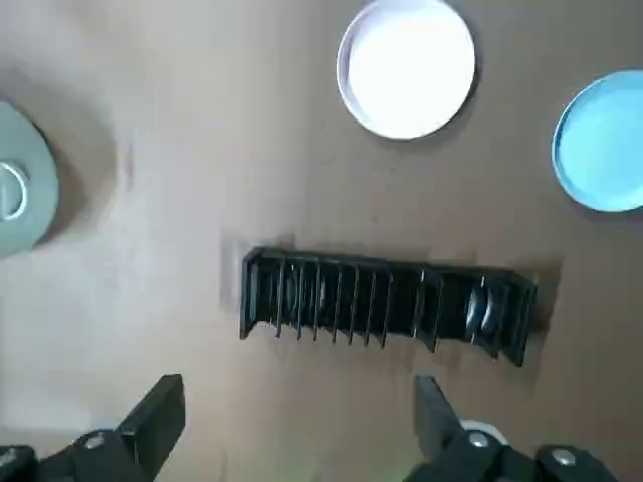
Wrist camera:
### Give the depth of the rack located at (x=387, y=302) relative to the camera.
Estimated at 21.9 inches.

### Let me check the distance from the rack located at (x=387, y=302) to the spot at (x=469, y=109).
11.6 inches or so.

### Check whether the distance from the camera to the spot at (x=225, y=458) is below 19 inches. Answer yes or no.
no

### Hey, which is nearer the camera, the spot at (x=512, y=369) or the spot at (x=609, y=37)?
The closer one is the spot at (x=609, y=37).

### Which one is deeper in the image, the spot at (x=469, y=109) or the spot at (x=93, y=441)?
The more distant is the spot at (x=469, y=109).

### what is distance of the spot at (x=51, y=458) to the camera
Roughly 3.9 inches.

